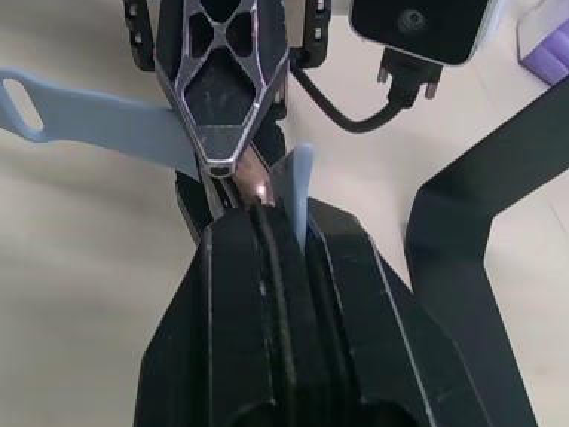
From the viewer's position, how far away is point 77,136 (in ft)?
0.489

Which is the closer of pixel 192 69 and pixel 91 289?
pixel 192 69

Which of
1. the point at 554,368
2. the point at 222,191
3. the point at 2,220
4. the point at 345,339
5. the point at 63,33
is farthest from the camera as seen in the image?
the point at 554,368

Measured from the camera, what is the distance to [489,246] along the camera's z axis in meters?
0.335

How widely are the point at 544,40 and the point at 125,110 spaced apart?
46.9 cm

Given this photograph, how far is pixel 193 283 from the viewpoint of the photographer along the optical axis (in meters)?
0.074

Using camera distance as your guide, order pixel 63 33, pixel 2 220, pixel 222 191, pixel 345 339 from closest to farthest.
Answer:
1. pixel 345 339
2. pixel 222 191
3. pixel 2 220
4. pixel 63 33

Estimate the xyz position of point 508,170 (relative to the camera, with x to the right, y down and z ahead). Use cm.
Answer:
(10.6, -2.1, 29.3)

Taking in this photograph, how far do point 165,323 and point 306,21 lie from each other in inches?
4.87

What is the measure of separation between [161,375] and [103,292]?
13.1cm

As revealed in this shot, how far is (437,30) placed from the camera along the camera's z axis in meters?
0.183

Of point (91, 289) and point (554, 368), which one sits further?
point (554, 368)

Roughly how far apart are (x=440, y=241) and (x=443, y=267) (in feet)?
0.046

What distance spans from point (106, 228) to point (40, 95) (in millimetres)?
65

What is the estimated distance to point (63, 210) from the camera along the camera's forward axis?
19.5cm

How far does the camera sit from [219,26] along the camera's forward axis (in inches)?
4.68

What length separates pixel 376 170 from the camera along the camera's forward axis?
1.034 ft

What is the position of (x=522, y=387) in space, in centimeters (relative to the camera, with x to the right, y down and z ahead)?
(10.3, 7.5, 27.8)

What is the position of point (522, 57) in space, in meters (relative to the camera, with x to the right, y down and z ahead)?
(0.205, -0.136, 0.524)

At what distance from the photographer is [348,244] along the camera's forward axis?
0.247 feet

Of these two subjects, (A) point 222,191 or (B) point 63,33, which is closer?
(A) point 222,191

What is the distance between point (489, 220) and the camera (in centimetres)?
31.9

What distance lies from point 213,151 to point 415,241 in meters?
0.204
